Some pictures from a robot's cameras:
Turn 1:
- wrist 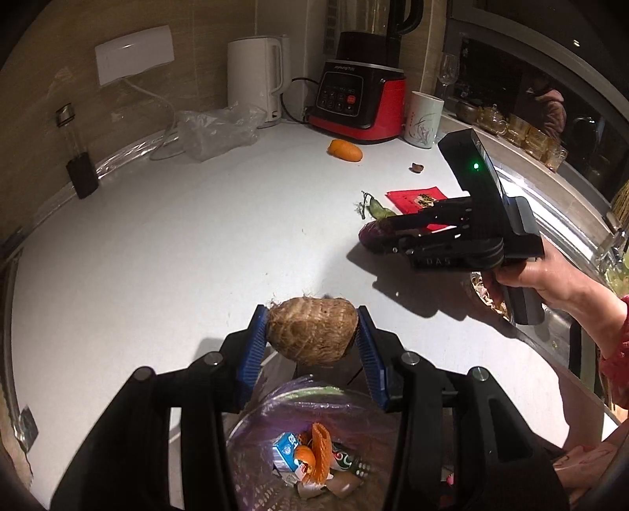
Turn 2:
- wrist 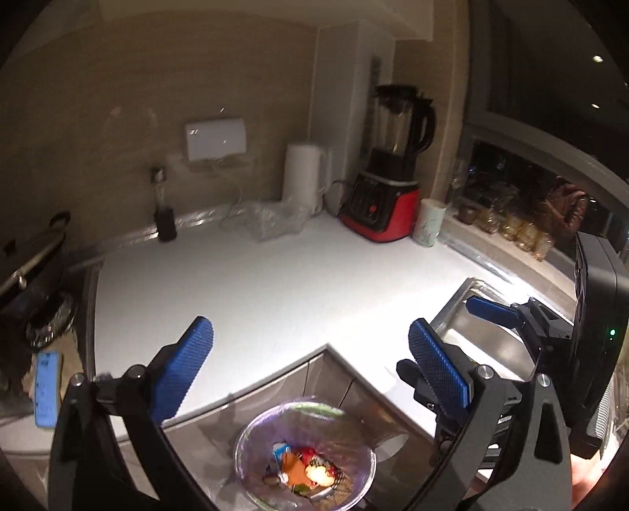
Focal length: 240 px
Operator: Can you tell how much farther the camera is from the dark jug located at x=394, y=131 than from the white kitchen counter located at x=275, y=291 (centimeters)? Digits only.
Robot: 11.8
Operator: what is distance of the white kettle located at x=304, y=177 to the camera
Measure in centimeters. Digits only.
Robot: 75.8
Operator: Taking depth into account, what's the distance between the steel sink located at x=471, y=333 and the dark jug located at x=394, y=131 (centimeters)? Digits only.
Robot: 68.0
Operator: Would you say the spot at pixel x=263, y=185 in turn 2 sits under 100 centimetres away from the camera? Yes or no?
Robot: Yes
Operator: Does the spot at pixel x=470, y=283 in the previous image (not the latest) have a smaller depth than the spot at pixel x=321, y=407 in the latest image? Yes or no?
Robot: Yes
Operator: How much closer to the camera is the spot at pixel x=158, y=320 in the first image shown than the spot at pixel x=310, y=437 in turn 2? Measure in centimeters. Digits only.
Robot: 27.3
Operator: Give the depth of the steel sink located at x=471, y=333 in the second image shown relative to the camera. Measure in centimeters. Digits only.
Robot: 61.8
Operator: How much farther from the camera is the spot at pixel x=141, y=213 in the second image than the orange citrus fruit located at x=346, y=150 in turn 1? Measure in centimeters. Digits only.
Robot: 18.4
